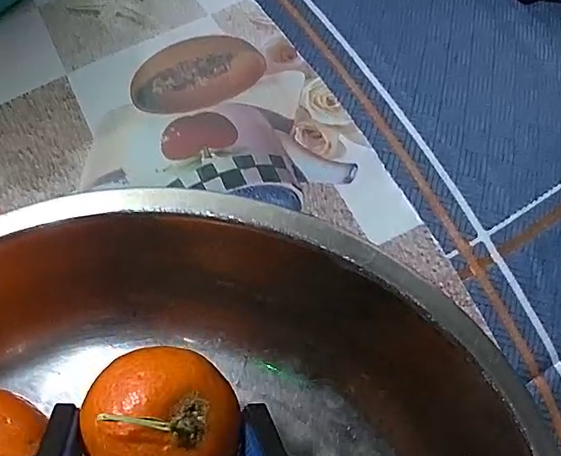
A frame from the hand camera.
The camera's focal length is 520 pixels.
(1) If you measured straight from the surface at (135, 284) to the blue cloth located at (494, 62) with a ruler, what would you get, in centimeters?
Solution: 17.6
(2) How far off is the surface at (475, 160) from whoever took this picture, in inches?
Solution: 7.1
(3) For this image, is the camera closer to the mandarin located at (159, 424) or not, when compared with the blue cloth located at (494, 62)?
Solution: yes
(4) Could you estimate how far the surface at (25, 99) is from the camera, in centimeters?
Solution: 19.0
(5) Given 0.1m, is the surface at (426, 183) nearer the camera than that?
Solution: no
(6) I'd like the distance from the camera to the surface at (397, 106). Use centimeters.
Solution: 19.0
